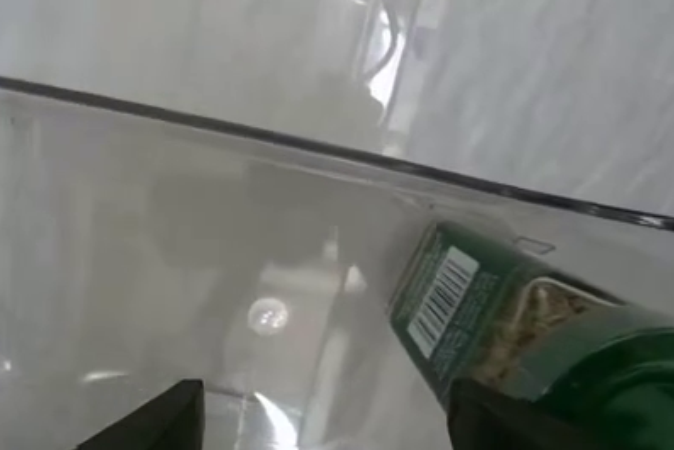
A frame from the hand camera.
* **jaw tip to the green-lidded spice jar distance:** 5 cm
